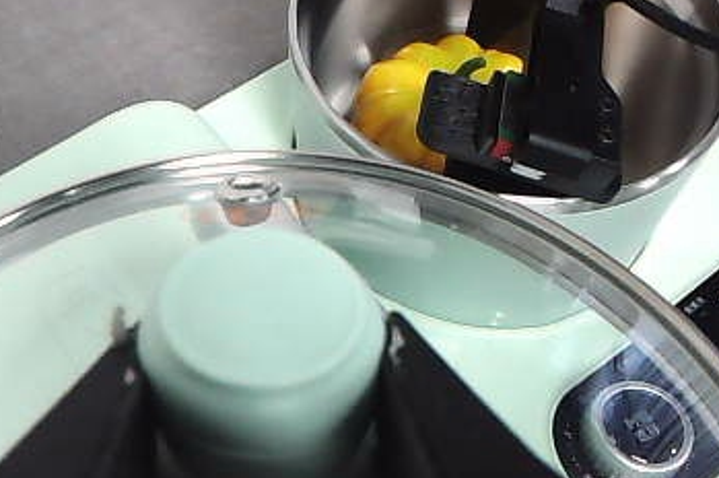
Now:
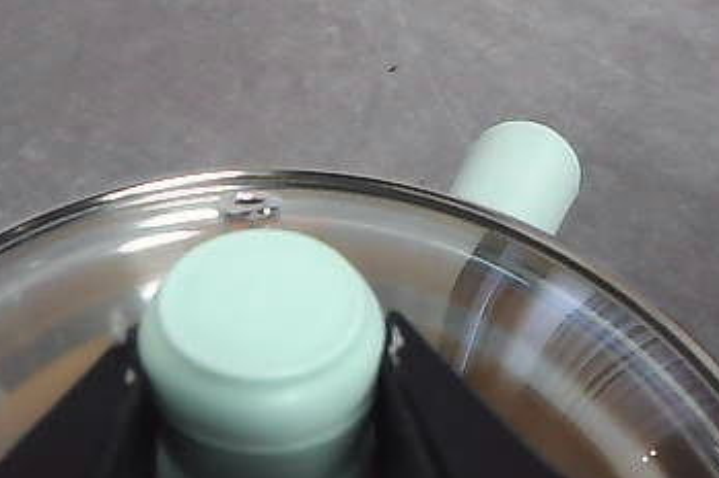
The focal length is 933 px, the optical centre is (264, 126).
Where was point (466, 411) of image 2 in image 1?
on the gripper
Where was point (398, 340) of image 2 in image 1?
on the gripper
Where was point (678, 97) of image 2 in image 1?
out of view
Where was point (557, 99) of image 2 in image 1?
out of view
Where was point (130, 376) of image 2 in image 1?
on the gripper
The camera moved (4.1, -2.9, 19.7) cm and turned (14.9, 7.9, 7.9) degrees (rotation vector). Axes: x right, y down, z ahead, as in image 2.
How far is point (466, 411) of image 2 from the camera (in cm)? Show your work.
In image 1: it moves with the camera, so can't triangulate
Estimated depth ≈ 9.3 cm
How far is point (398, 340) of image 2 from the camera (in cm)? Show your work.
In image 1: it moves with the camera, so can't triangulate
Estimated depth ≈ 11.0 cm
